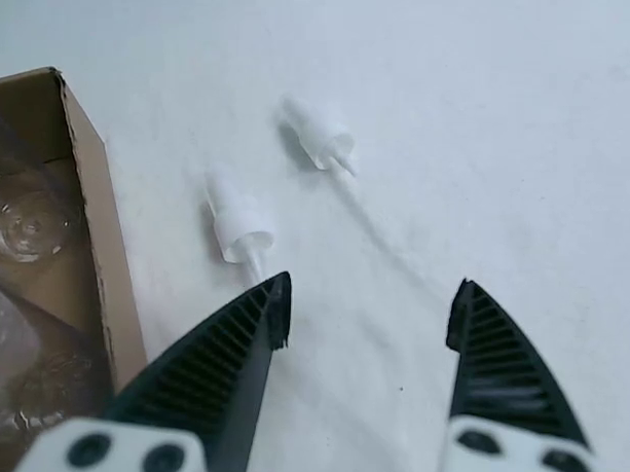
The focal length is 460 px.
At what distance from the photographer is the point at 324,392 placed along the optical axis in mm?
192

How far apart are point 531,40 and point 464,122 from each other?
0.098m

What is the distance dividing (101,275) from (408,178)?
16.0 cm

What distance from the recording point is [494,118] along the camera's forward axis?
27.6 centimetres

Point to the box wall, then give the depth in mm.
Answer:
(95, 216), 185 mm

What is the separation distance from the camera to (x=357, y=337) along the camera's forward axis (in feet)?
0.672

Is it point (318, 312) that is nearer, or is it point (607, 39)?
point (318, 312)

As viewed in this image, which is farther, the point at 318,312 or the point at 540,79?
the point at 540,79

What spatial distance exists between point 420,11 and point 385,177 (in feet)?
0.506

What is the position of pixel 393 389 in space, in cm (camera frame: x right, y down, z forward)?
(3.3, 6.4, 19.4)

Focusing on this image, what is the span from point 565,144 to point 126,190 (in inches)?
9.64

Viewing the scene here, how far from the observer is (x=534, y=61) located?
0.304 meters

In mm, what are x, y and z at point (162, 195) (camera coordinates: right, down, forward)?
(-80, -21, 244)

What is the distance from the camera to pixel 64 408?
7.41 inches

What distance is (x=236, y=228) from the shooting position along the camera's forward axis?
8.19 inches

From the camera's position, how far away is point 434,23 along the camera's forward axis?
32.4 centimetres

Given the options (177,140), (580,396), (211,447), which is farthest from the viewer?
(177,140)

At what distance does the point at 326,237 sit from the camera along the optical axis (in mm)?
232
